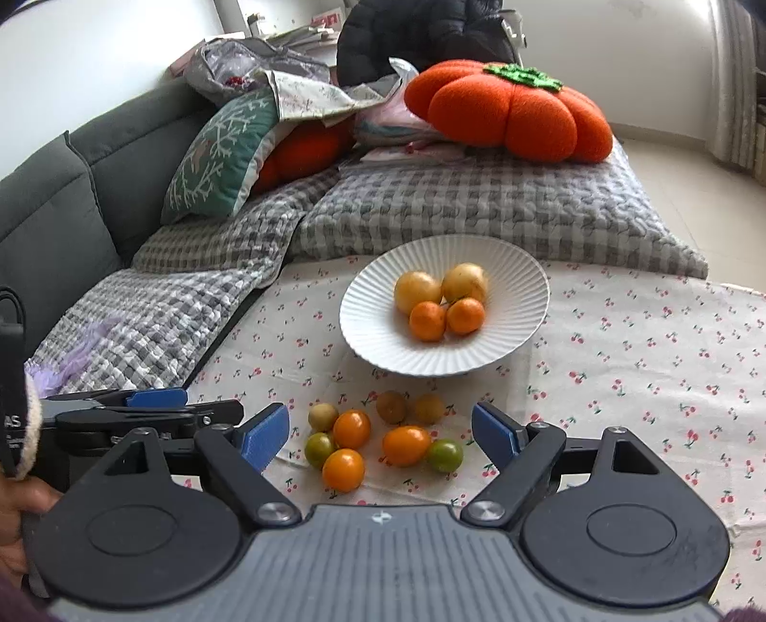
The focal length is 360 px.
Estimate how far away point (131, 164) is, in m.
0.71
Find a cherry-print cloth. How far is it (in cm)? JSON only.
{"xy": [660, 357], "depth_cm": 27.0}
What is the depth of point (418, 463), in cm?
27.2
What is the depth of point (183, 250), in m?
0.64
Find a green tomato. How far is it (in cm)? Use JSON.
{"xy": [445, 454], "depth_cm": 25.1}
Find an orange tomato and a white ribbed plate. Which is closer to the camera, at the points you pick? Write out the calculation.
Orange tomato: at (405, 446), depth ~ 26.3 cm
White ribbed plate: at (376, 331), depth ~ 35.9 cm
Depths: 26.3 < 35.9
Closer: orange tomato
